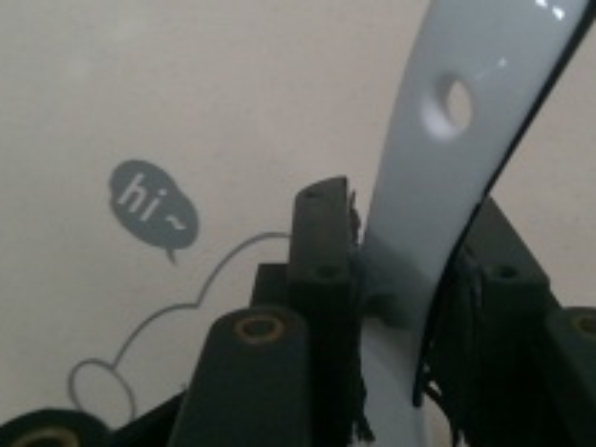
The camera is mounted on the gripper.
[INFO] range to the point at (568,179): 14.5 cm
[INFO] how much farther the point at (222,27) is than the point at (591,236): 3.6 cm
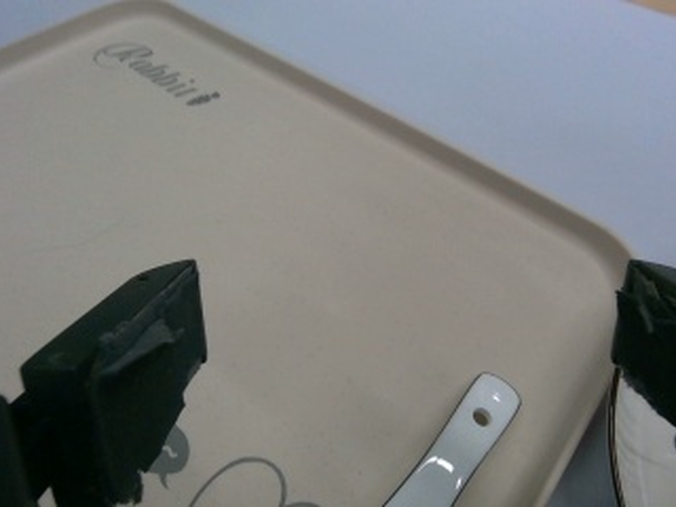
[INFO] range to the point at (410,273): 19.6 cm
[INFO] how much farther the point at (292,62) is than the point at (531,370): 10.9 cm
